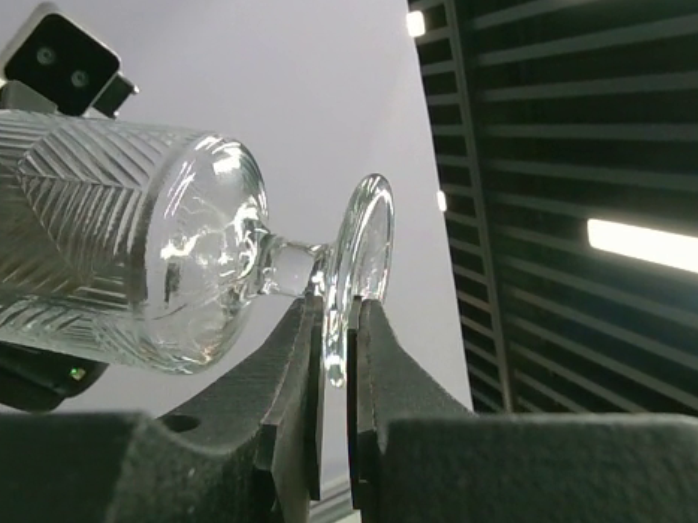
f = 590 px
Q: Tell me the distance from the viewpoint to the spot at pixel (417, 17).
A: 2786 millimeters
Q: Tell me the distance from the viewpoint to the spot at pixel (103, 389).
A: 718 millimeters
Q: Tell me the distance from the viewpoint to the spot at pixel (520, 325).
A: 2840 millimeters
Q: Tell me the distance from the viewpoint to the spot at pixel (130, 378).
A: 724 millimeters
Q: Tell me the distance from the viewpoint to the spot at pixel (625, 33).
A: 1773 millimeters
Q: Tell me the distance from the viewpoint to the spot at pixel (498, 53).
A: 2349 millimeters
